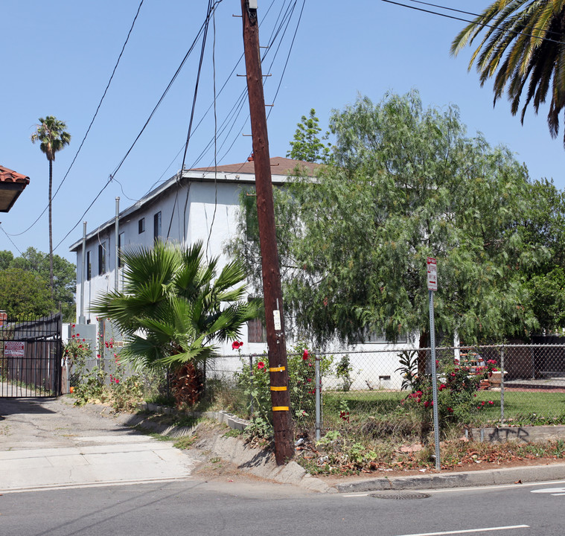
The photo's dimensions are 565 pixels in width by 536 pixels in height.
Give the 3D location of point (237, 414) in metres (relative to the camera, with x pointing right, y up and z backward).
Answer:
(-0.88, -2.84, -12.52)

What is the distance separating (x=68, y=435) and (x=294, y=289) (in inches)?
228

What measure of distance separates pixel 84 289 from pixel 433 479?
29.0 metres

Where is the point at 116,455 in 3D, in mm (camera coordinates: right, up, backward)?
(-2915, -3288, -11305)

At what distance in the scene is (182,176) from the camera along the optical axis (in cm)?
2072

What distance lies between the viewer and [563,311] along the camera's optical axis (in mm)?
26922

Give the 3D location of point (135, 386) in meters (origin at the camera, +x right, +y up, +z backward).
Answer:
(-4.05, -3.28, -17.78)

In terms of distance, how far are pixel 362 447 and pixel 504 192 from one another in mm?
6475

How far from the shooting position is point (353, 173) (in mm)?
14039

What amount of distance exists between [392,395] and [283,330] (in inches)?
219

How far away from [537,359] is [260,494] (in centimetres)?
2164

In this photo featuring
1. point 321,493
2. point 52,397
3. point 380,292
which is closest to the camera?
point 321,493

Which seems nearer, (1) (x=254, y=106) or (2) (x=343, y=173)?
(1) (x=254, y=106)

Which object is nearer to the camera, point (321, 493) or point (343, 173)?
point (321, 493)

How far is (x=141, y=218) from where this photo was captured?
1024 inches

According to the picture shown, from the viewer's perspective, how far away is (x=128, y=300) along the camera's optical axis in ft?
44.2

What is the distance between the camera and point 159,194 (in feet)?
76.0

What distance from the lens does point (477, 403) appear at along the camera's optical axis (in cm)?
1073

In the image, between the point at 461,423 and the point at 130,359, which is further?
the point at 130,359

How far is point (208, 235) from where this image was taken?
69.6 feet

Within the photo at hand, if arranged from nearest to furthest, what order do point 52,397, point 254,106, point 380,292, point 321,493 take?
1. point 321,493
2. point 254,106
3. point 380,292
4. point 52,397

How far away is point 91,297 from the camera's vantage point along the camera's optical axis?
33156 mm

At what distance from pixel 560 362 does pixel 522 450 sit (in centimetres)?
1526
